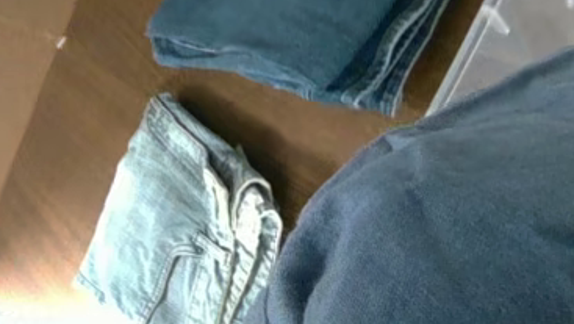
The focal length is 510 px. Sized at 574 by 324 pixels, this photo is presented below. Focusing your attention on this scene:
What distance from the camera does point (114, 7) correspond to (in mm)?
663

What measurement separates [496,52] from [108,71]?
51.3 cm

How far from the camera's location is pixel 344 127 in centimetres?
44.5

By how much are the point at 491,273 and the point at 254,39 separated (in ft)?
1.259

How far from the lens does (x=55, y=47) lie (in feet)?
2.380

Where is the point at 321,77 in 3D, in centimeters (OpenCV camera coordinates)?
(2.6, -6.3, 38.6)

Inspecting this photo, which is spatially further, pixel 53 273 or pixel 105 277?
pixel 53 273

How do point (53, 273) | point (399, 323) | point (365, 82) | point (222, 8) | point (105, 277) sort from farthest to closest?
1. point (53, 273)
2. point (105, 277)
3. point (222, 8)
4. point (365, 82)
5. point (399, 323)

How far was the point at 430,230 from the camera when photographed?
90mm

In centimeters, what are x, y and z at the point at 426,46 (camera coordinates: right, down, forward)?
(11.4, -9.5, 41.5)

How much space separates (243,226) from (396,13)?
21.3cm

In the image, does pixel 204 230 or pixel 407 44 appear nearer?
pixel 407 44

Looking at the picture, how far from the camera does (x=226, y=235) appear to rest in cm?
44.5

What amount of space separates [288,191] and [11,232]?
1.565 ft

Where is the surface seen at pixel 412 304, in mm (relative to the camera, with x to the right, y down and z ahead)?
(20, 23, 81)

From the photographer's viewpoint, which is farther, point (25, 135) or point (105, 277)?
point (25, 135)

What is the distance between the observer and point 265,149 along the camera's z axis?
0.490 metres

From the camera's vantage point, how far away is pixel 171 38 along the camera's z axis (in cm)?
52.4

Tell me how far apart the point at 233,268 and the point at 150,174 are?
0.146 meters

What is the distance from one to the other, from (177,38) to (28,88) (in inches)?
12.77

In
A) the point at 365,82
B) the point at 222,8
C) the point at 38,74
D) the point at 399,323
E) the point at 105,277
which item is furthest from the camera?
the point at 38,74

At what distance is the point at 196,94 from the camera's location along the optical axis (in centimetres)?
55.5

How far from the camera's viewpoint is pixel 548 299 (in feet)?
0.285
